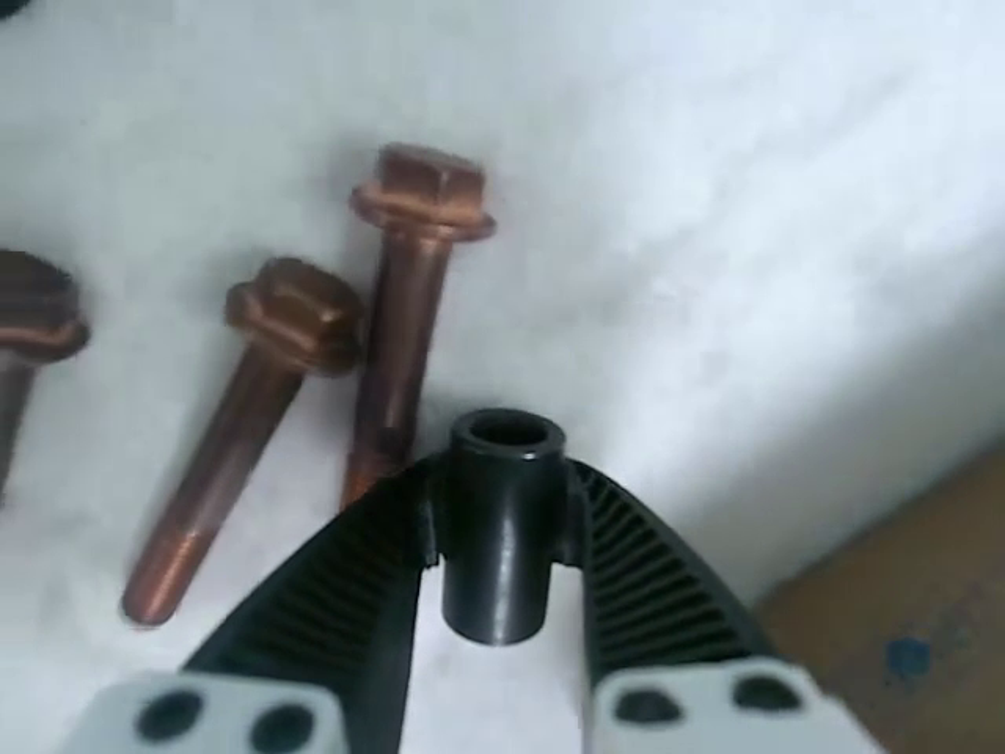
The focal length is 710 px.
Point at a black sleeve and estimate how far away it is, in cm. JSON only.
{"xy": [503, 542], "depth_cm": 11.3}
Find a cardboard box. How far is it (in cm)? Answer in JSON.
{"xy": [911, 627], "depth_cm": 11.3}
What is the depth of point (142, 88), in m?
0.102
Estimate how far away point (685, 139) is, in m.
0.108
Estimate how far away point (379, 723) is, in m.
0.087
